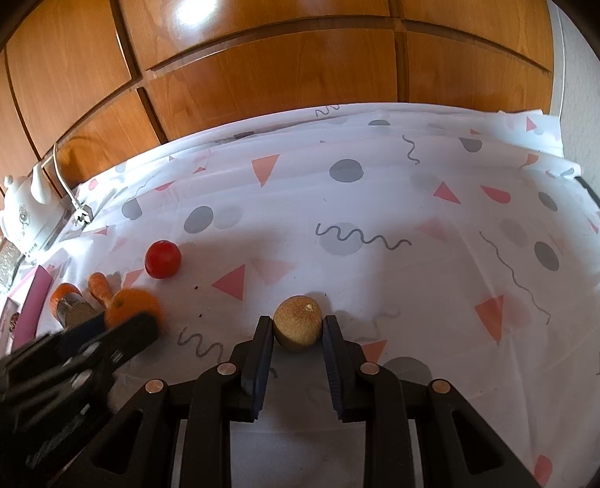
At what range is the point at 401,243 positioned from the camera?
15.1 centimetres

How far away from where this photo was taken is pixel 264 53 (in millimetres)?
249

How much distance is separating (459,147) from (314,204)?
155 mm

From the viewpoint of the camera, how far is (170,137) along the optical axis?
0.33 metres

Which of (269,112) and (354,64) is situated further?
(269,112)

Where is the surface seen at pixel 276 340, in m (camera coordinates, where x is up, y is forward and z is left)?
(-0.051, 0.119, 0.013)

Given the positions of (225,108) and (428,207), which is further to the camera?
(225,108)

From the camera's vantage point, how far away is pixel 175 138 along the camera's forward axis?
0.33 m

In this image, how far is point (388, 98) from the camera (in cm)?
29.1

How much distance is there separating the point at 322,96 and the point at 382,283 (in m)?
0.28

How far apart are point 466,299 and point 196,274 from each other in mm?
179

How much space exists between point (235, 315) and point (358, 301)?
0.07 m

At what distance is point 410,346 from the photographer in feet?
0.34

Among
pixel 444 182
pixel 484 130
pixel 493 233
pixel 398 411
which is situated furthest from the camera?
pixel 484 130

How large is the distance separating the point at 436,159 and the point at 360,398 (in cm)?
20.9

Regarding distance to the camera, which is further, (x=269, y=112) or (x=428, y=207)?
(x=269, y=112)

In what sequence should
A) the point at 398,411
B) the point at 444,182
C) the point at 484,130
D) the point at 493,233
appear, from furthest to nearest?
the point at 484,130, the point at 444,182, the point at 493,233, the point at 398,411

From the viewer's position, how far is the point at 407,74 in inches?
10.26

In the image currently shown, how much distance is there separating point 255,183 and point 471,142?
0.713 ft

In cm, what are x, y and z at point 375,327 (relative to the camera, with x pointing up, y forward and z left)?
(-4.3, 11.6, -3.9)

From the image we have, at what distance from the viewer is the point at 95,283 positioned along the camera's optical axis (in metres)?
0.15

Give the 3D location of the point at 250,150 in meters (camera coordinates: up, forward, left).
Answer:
(0.115, 0.275, 0.060)

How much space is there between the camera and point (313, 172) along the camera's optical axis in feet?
0.68
